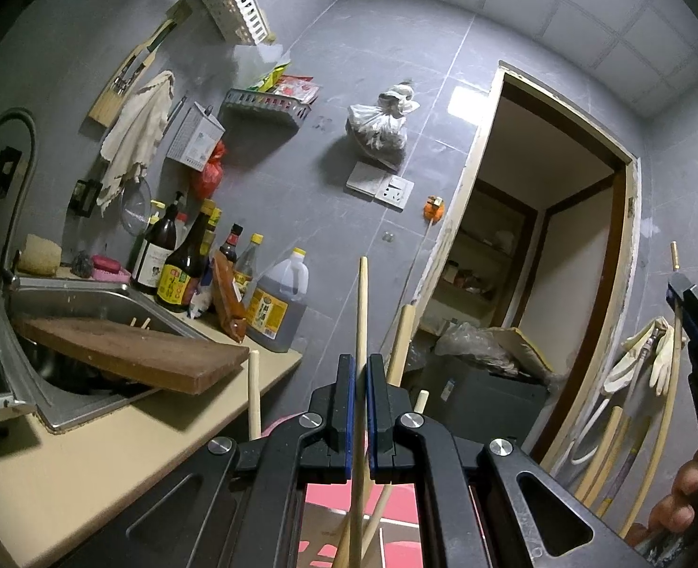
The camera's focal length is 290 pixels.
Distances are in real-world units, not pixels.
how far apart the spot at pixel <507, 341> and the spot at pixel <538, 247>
Straight line: 1.040 m.
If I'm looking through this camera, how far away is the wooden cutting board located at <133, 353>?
0.258 m, roughly.
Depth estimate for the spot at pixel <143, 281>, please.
Depth: 0.573 m.
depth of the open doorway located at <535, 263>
I'd estimate 1.753 m.
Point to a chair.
I can't answer that: there isn't a chair in the photo.
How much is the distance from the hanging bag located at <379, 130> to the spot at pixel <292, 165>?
0.269 m or so.
